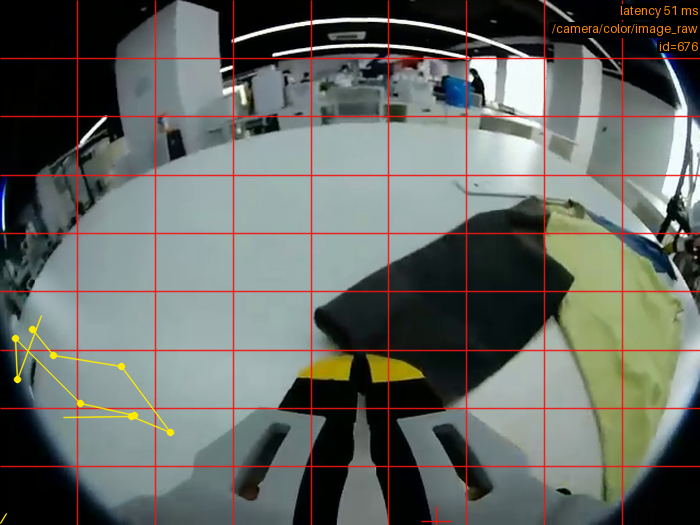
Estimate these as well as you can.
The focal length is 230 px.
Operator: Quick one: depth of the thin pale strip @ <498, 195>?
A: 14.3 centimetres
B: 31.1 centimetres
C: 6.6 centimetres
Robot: B
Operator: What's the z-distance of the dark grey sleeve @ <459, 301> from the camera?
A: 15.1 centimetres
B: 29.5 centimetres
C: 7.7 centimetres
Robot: A
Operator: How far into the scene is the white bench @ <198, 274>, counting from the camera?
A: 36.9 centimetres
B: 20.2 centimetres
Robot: B
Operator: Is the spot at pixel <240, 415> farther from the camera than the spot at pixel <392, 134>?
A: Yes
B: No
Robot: B
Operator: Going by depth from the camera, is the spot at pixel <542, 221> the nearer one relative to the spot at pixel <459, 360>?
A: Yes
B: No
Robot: B
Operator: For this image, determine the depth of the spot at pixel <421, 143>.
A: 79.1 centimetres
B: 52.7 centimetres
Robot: B
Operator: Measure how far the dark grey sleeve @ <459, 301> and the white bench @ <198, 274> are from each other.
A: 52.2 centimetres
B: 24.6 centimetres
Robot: B
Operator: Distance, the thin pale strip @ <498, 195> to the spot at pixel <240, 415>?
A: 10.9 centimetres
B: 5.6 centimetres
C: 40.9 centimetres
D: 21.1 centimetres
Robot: C
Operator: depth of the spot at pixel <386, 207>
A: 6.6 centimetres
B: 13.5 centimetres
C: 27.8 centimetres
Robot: C
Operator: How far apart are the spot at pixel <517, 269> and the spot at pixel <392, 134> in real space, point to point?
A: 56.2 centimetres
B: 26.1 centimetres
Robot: A
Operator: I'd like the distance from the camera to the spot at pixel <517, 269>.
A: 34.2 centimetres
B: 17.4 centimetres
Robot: B
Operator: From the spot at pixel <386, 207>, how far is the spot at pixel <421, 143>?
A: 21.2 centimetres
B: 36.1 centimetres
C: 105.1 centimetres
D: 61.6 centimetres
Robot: B
